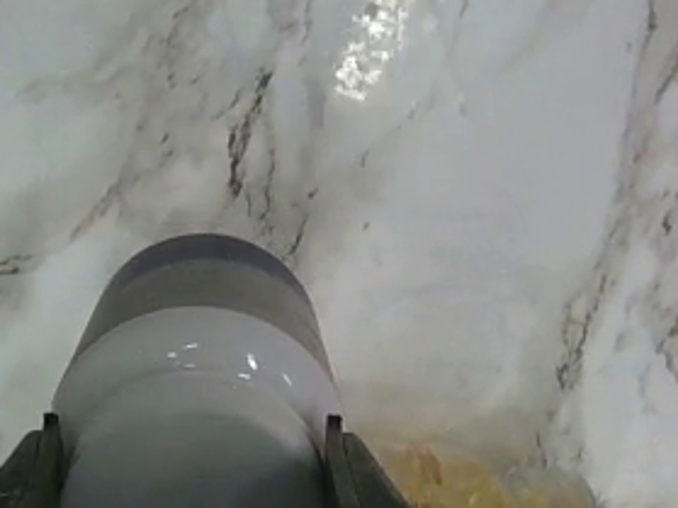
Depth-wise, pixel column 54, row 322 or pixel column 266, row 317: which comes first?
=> Pixel column 266, row 317
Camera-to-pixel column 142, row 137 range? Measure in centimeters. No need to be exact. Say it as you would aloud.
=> Twenty-three centimetres
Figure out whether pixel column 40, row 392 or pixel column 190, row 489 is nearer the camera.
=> Pixel column 190, row 489
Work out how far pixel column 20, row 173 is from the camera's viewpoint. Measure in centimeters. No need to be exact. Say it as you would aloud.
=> Twenty-two centimetres
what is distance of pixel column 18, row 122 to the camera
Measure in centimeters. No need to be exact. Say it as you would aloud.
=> Twenty-two centimetres
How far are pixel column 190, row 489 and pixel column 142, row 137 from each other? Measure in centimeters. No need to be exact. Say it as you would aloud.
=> Twelve centimetres
